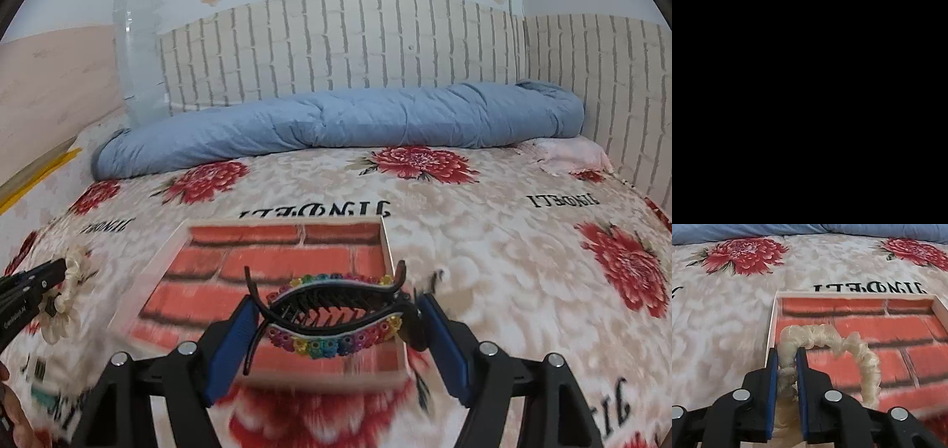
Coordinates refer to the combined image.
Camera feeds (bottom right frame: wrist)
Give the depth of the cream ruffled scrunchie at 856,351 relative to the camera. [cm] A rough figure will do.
approximately 13 cm

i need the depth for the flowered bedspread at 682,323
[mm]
approximately 343 mm

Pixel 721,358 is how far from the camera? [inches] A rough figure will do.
approximately 12 in

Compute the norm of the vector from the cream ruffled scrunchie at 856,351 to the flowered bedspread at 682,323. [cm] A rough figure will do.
approximately 34 cm

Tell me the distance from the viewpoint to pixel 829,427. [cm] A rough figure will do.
approximately 7 cm

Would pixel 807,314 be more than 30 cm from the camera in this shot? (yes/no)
yes

